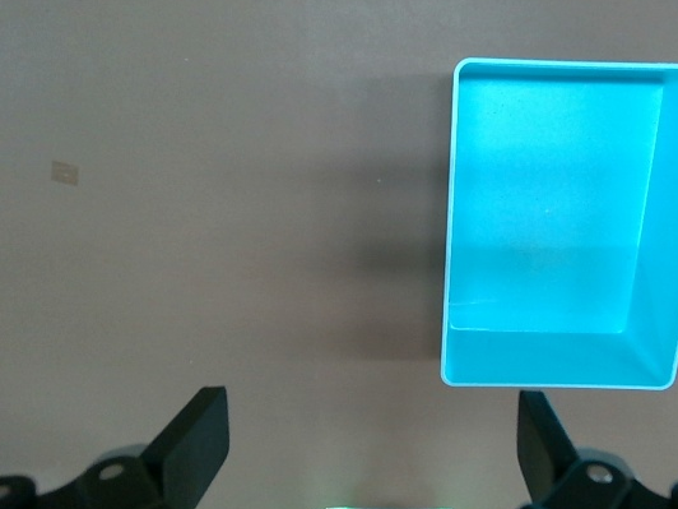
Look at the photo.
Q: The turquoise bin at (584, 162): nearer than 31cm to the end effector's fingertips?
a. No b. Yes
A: a. No
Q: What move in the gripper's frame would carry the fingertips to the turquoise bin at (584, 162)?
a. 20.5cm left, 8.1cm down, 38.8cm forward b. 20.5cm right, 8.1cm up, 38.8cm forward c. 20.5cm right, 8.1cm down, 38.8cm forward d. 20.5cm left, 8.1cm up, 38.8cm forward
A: b. 20.5cm right, 8.1cm up, 38.8cm forward
